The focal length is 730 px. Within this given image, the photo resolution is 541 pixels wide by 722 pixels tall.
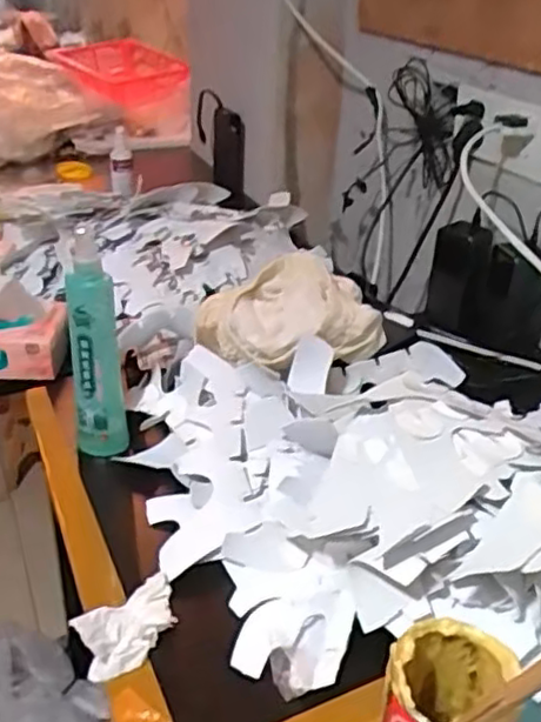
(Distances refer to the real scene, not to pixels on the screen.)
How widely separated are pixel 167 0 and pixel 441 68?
2.316ft

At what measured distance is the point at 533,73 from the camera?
747mm

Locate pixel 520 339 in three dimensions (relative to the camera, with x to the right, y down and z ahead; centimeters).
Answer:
(29.8, -2.6, 86.2)

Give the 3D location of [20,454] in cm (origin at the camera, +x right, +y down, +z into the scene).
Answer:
(-58.5, 21.8, 174.9)

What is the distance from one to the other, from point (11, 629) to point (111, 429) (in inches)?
29.47

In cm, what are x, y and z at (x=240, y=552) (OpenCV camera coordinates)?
(-2.3, 15.0, 58.4)

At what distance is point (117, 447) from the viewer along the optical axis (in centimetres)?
69.8

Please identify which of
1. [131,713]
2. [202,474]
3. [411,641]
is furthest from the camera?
[202,474]

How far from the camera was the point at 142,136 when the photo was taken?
148.7 cm

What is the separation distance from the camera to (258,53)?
107.8 cm

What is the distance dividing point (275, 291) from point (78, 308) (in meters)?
0.241

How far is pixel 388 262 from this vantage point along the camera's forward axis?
114.6cm

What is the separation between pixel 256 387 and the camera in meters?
0.718

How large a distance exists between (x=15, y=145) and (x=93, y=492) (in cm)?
89.6

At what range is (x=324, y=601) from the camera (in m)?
0.546

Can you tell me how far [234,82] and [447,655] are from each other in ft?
3.263

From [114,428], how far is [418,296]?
0.512 m

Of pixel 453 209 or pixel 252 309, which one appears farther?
pixel 453 209

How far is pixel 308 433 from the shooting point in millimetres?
604

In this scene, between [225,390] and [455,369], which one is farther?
[455,369]

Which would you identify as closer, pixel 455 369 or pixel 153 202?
pixel 455 369

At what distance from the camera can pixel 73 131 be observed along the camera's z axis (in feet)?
4.522

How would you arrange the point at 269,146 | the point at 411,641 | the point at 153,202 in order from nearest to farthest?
the point at 411,641
the point at 153,202
the point at 269,146
